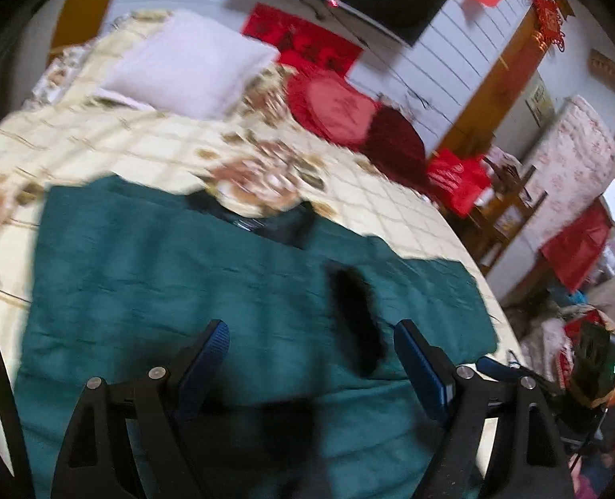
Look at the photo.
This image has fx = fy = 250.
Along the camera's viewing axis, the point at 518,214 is 0.99 m out.
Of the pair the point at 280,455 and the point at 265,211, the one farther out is the point at 265,211.
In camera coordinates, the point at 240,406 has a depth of 0.14 m.
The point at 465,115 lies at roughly 1.00 m from the camera.
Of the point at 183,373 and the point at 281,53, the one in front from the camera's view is the point at 183,373.
